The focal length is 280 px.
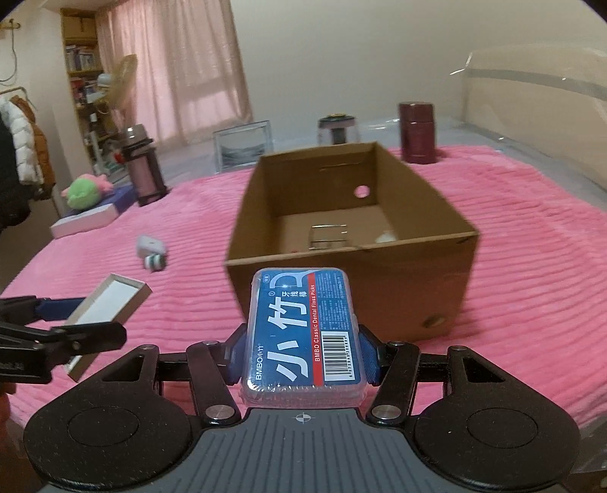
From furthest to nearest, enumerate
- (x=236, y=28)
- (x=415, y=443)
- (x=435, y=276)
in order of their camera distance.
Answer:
(x=236, y=28)
(x=435, y=276)
(x=415, y=443)

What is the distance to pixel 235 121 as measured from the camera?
6.690ft

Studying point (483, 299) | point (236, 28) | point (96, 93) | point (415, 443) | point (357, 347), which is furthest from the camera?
point (96, 93)

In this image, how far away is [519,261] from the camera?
339 millimetres

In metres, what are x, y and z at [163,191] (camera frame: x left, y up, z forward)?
(0.478, 0.242, 0.884)

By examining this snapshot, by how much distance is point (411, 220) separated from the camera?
1.201 ft

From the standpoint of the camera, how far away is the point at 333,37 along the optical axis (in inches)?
44.42

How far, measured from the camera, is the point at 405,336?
0.266 meters

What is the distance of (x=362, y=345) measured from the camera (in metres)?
0.108

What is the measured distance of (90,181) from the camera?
2.648 feet

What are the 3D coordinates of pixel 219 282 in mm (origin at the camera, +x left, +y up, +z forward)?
(125, -32, 420)

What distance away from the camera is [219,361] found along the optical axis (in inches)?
3.52

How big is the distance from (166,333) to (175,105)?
2.269m

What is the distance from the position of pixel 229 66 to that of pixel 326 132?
1679 millimetres

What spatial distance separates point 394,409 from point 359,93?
1.571 metres

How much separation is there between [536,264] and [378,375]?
1.338ft

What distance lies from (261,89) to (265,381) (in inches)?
60.47

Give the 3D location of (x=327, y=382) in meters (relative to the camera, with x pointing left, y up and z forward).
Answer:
(-0.009, -0.043, 0.095)

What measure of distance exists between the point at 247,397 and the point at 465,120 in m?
1.783

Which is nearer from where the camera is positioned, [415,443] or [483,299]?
[415,443]

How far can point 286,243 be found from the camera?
1.531 feet

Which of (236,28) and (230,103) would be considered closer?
(236,28)

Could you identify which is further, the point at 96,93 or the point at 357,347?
the point at 96,93
